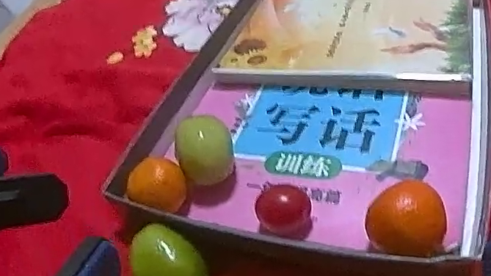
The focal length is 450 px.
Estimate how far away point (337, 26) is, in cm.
38.8
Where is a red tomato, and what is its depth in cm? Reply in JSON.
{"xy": [282, 208], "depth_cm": 23.8}
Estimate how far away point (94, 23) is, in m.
0.494
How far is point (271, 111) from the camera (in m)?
0.332
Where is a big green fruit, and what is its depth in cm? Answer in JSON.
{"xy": [168, 269], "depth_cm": 21.7}
